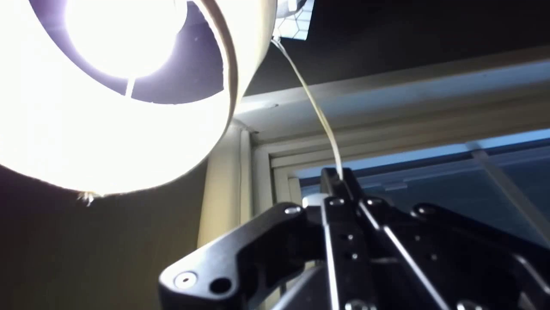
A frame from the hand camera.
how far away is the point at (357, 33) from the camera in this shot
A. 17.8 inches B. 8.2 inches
A

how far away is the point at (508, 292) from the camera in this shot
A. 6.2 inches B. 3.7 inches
B

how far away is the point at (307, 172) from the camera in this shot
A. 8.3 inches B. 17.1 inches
B

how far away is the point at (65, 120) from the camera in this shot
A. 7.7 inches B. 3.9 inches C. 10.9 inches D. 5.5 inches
A

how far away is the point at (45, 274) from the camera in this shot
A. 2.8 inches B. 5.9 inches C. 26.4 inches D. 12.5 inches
D

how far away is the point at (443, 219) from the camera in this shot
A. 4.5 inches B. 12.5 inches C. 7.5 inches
A

